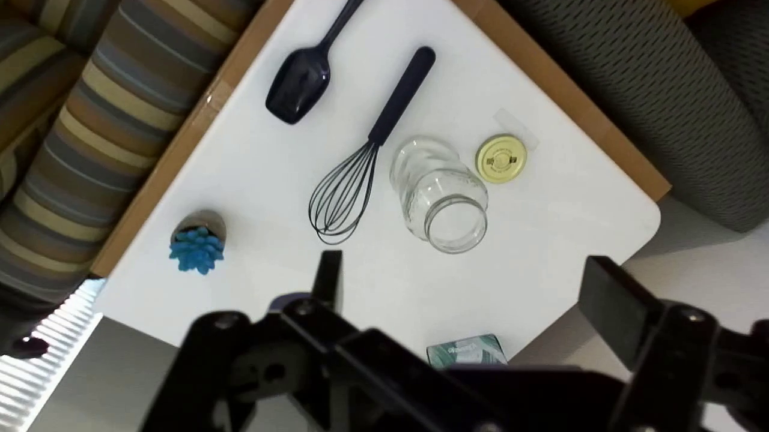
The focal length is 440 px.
- If a plate must go to the left of both the yellow-green lid at [500, 158] and the whisk at [334, 209] in the image, which one must it go beside, the yellow-green lid at [500, 158] or the whisk at [334, 209]?
- the whisk
- With x increasing rightward, is the step dx from the yellow-green lid at [500, 158] to the image centre positive?
- no
